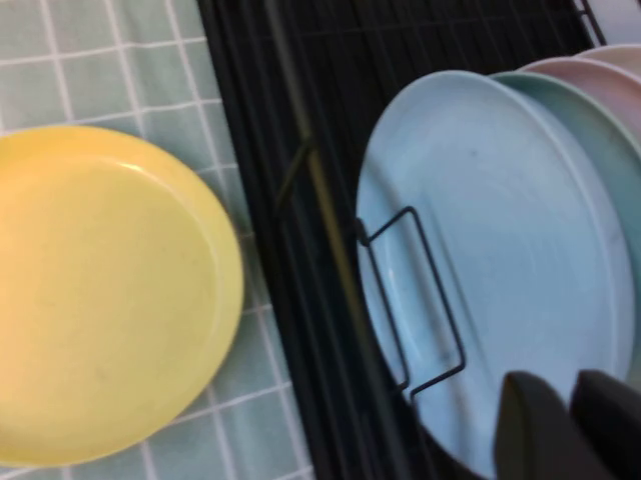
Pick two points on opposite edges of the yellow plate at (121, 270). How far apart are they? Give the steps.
Real size: about 17.6 cm
Edges: (121, 134), (121, 448)
Apparent size = 448 - 134 = 314 px
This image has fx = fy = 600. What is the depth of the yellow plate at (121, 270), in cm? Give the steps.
Distance from the camera = focal length * real size / apparent size = 600 * 17.6 / 314 = 33.6 cm
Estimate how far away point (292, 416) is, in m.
0.341
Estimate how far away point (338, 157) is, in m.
0.392
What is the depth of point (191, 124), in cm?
38.6
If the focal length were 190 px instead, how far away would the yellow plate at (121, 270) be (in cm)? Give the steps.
Distance from the camera = focal length * real size / apparent size = 190 * 17.6 / 314 = 10.6 cm
